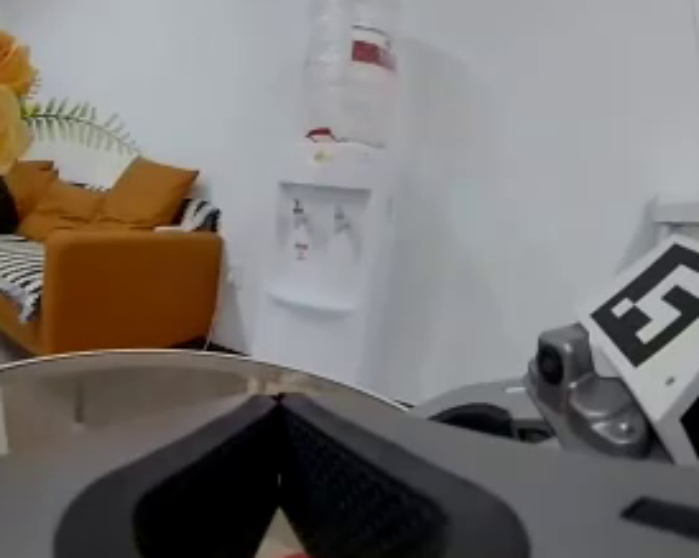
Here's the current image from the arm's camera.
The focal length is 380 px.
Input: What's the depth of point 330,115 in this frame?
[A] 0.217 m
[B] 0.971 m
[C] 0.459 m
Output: B
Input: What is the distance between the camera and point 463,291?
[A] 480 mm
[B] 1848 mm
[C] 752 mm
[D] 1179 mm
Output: D
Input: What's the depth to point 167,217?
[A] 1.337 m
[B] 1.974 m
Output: A
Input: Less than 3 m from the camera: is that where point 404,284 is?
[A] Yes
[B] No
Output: A
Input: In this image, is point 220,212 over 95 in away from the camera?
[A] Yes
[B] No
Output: B
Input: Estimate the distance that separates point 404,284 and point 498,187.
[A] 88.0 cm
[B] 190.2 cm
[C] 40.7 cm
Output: C
